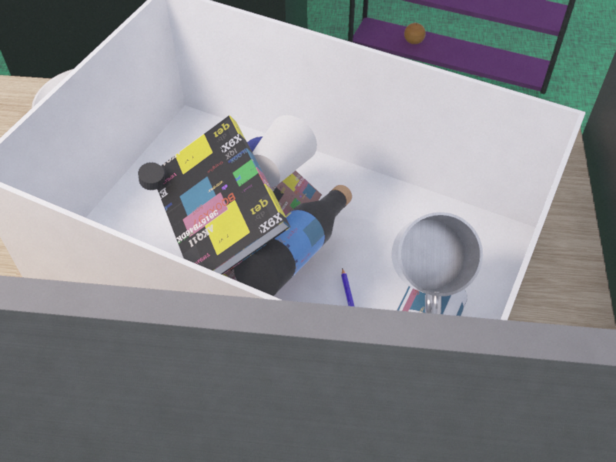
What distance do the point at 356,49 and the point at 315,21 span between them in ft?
5.92

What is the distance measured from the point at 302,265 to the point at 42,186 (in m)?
0.36

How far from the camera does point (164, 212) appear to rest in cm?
105.7

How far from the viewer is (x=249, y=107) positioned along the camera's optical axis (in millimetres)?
1129

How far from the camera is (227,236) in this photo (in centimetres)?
82.1

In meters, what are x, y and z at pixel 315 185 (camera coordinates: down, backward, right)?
(-0.069, -1.087, 0.011)

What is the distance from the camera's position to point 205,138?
900mm

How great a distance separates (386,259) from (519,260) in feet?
0.60

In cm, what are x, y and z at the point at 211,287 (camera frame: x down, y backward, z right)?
(5.8, -74.1, -9.9)

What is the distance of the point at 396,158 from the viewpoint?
41.82 inches

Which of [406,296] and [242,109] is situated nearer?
[406,296]

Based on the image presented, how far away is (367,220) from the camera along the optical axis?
1044 millimetres

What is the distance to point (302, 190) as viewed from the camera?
98.1 cm

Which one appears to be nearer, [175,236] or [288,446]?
[288,446]

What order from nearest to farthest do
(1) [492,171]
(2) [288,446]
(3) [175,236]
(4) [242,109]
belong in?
(2) [288,446], (3) [175,236], (1) [492,171], (4) [242,109]

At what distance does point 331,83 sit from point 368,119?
7.4cm

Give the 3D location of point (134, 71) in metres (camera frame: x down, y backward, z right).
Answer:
(-0.226, -1.034, -0.247)

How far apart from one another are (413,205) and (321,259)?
0.17 meters

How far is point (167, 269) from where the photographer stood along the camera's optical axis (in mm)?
757

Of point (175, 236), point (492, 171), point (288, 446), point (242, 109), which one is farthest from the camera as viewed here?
point (242, 109)

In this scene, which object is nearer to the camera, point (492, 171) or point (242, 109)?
point (492, 171)

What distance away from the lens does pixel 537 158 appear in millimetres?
942

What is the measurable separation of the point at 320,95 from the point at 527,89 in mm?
1592
